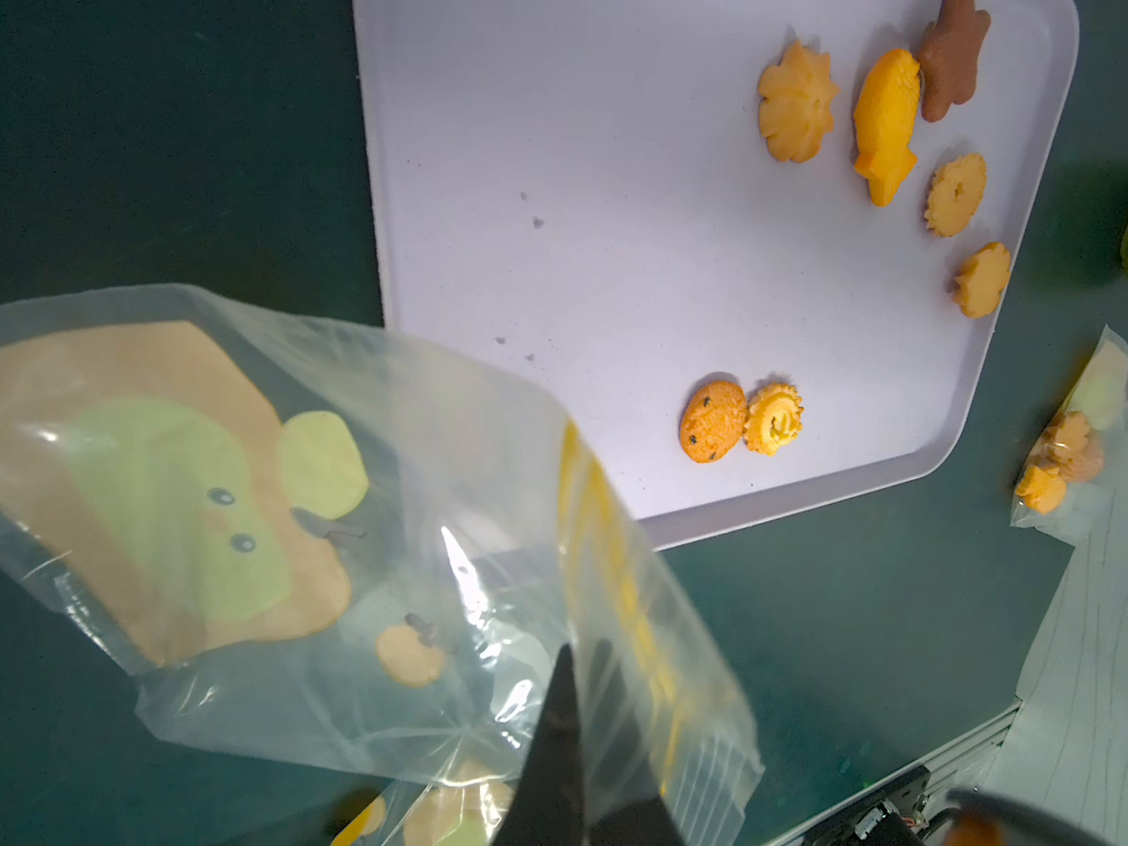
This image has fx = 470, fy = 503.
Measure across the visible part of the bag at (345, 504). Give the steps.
True size ≈ 19.3 cm
Edges: (298, 762), (378, 329)
Size in the image = √((378 - 298)² + (762 - 329)²) = 440 px
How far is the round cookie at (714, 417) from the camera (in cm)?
23.2
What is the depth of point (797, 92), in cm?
20.5
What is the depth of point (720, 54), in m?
0.194
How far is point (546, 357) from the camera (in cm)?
20.4
